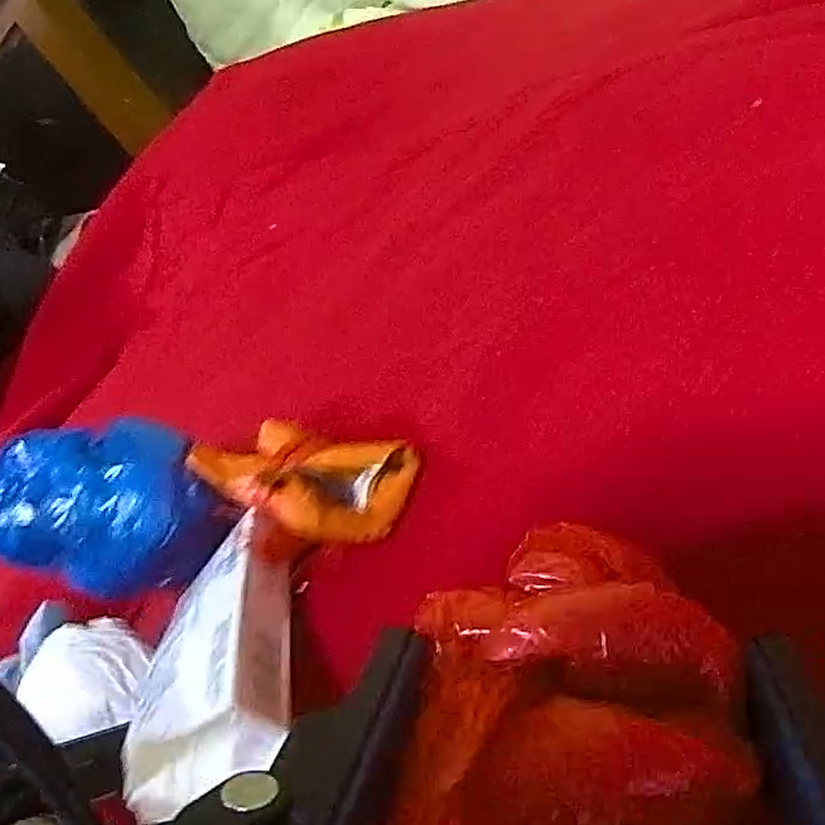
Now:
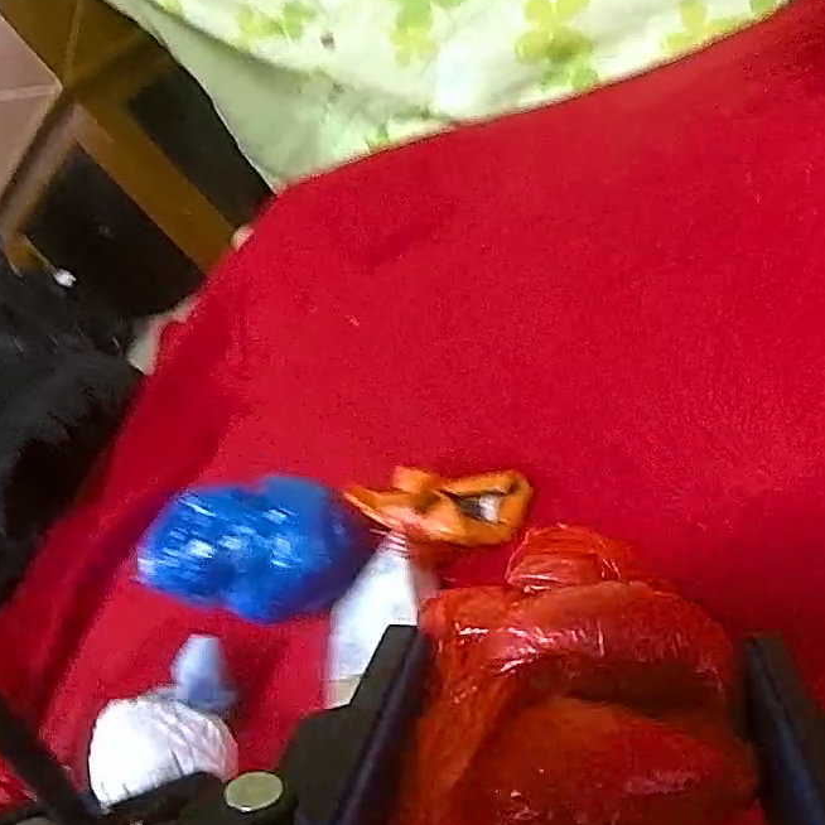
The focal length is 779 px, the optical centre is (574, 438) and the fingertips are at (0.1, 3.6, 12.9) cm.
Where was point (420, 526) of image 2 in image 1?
[269, 504]
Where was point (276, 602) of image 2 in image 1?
[117, 576]
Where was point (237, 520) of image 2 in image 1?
[71, 478]
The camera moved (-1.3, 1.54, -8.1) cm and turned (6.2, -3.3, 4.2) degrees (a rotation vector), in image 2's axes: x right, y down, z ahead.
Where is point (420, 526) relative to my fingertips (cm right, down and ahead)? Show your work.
In image 1: (269, 504)
Lens distortion: too large to triangulate
Depth by eye ≈ 29.5 cm
Right of the camera = (x - centre x) · depth / focal length = (420 - 574) · 29.5 / 779 = -5.8 cm
Down from the camera = (y - centre y) · depth / focal length = (526 - 438) · 29.5 / 779 = 3.3 cm
From the fingertips = (right, down, depth) - fingertips = (-5.8, 3.3, 29.5) - (0.1, 3.6, 12.9) = (-5.9, -0.3, 16.6) cm
Between the fingers? no
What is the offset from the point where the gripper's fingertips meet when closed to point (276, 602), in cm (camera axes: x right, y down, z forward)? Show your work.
In image 1: (117, 576)
Lens distortion: too large to triangulate
Depth by eye ≈ 32.6 cm
Right of the camera ≈ -13.4 cm
Down from the camera ≈ 7.4 cm
From the fingertips = (right, down, depth) - fingertips = (-13.4, 7.4, 32.6) - (0.1, 3.6, 12.9) = (-13.5, 3.8, 19.7) cm
Between the fingers? no
